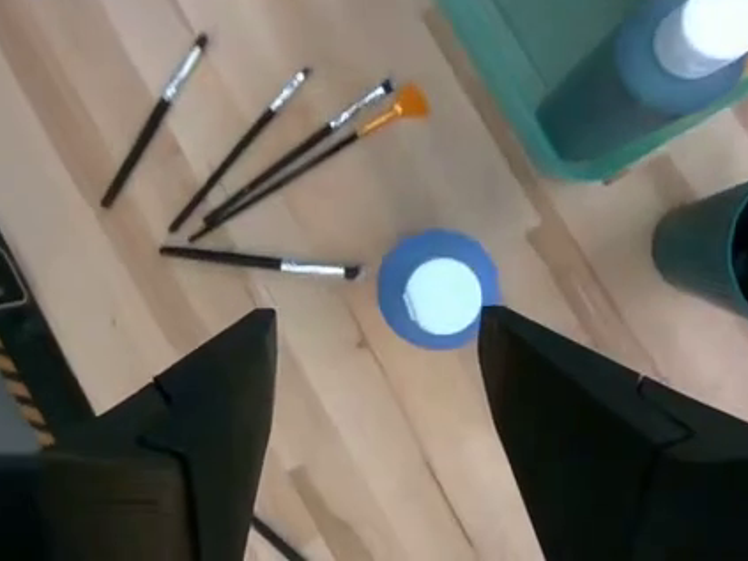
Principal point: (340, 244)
Relative to the point where the closed fingertips meet, find the position of the blue bottle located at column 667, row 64 along the camera axes x right, y down, z forward. Give the answer in centimetres.

[11.3, -8.4, 10.3]

